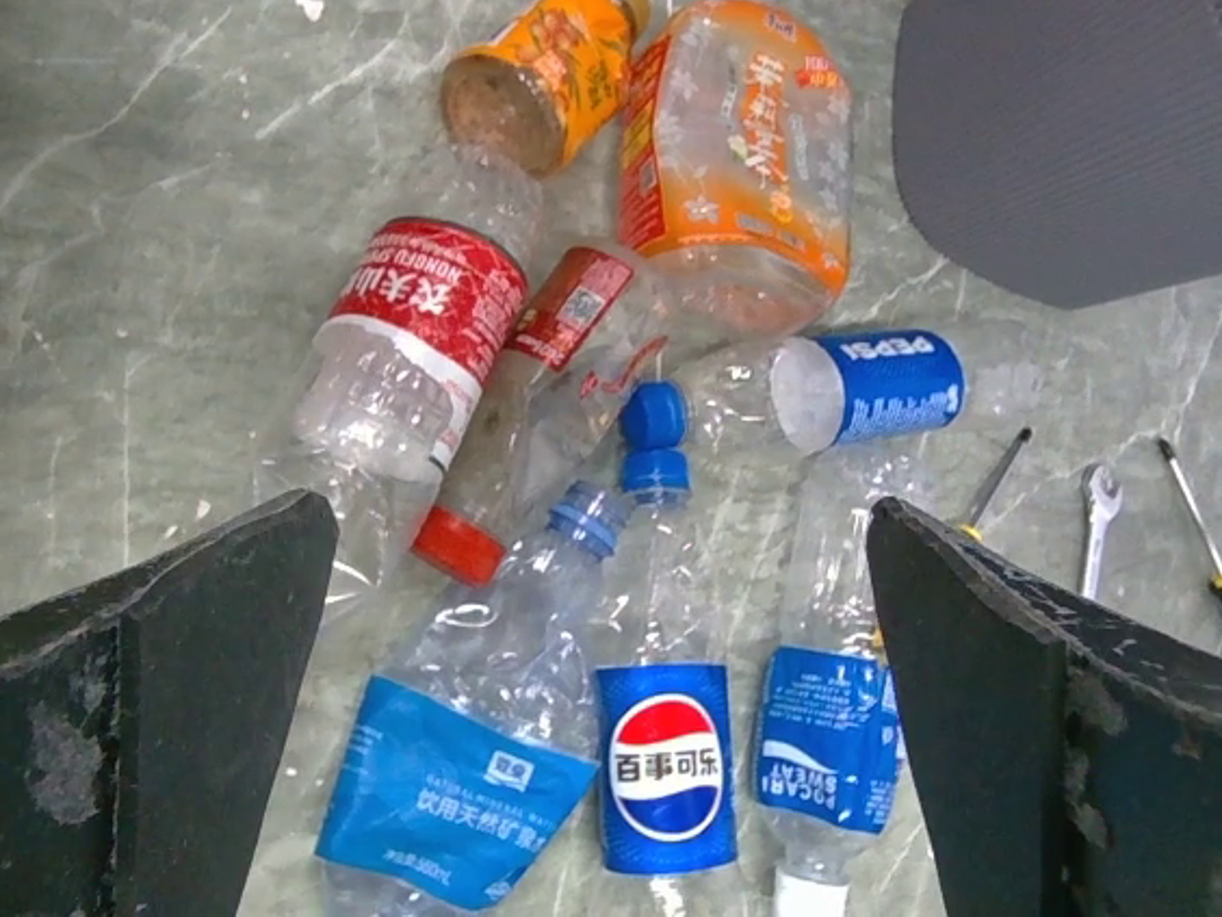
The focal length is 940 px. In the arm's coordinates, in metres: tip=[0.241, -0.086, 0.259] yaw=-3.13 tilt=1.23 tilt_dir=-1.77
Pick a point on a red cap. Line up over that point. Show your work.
Red cap: pixel (456, 543)
Spot straight below the gripper: (296, 603)
Gap right in the image ≈ 0.048 m
Gap up in the image ≈ 0.022 m
Image right, in the arm's axes = (cos(yaw), sin(yaw)) = (cos(-3.13), sin(-3.13)) = (-1.000, -0.012)
Image up, in the arm's axes = (-sin(yaw), cos(yaw)) = (0.012, -1.000)
Move = gap right × image right + gap up × image up = 0.048 × (-1.000, -0.012) + 0.022 × (0.012, -1.000) = (-0.048, -0.023) m
Goal = tip + move = (0.241, -0.086) + (-0.048, -0.023) = (0.193, -0.109) m
Length of the move = √((-0.048)² + (-0.023)²) = 0.053 m
Lined up already (within 0.02 m)? 0.053 ≥ 0.02, so no
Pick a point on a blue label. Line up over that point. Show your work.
Blue label: pixel (456, 798)
Spot straight below the gripper: (296, 603)
Gap right in the image ≈ 0.057 m
Gap up in the image ≈ -0.069 m
Image right, in the arm's axes = (cos(yaw), sin(yaw)) = (cos(-3.13), sin(-3.13)) = (-1.000, -0.012)
Image up, in the arm's axes = (-sin(yaw), cos(yaw)) = (0.012, -1.000)
Move = gap right × image right + gap up × image up = 0.057 × (-1.000, -0.012) + (-0.069) × (0.012, -1.000) = (-0.058, 0.068) m
Goal = tip + move = (0.241, -0.086) + (-0.058, 0.068) = (0.183, -0.018) m
Length of the move = √((-0.058)² + 0.068²) = 0.089 m
Lined up already (within 0.02 m)? 0.089 ≥ 0.02, so no
